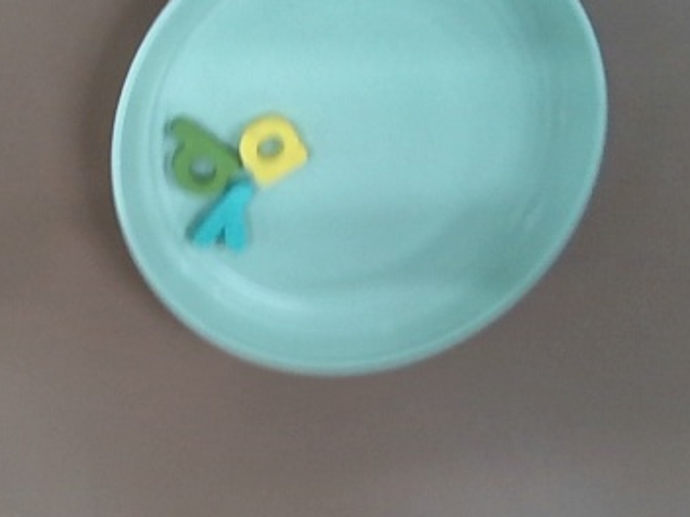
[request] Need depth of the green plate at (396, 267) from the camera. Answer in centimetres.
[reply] about 35.9 cm
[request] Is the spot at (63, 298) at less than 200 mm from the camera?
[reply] no
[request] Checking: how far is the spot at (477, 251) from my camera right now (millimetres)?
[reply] about 360 mm
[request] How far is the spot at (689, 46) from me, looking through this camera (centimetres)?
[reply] about 34.6 cm
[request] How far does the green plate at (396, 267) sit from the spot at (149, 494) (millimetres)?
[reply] about 184 mm
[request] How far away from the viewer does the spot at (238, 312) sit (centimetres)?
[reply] about 33.9 cm
